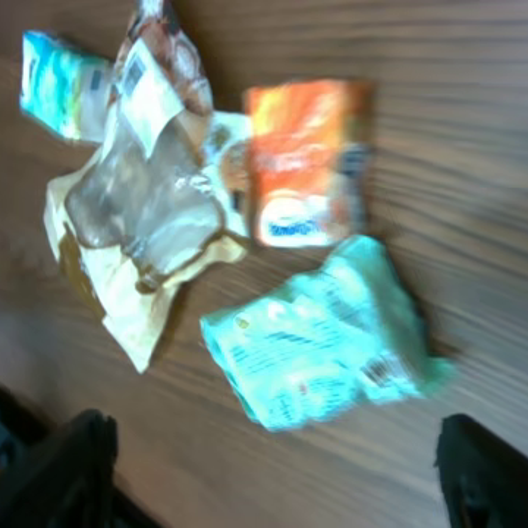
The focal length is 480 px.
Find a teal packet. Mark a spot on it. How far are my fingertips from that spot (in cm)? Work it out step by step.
Where the fingertips would meet: at (286, 437), depth ≈ 9.5 cm
Teal packet: at (316, 349), depth ≈ 23.6 cm
Forward = object depth - fingertip depth = 23.6 - 9.5 = 14.1 cm
Right of the fingertips ≈ 1.4 cm
Down from the fingertips ≈ 0.9 cm
Distance = √(forward² + right² + down²) = √(14.1² + 1.4² + 0.9²) = 14.2 cm
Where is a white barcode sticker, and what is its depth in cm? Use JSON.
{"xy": [153, 104], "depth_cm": 24.9}
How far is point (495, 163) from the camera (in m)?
0.191
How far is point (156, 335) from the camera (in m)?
0.318
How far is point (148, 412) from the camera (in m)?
0.385
